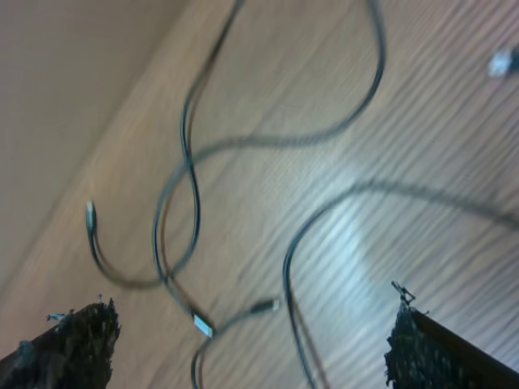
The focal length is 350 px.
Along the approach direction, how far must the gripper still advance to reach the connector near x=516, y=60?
~22.6 centimeters
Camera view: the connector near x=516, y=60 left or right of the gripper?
right
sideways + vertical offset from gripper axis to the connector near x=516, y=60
right by 20.3 centimeters; up by 5.3 centimeters
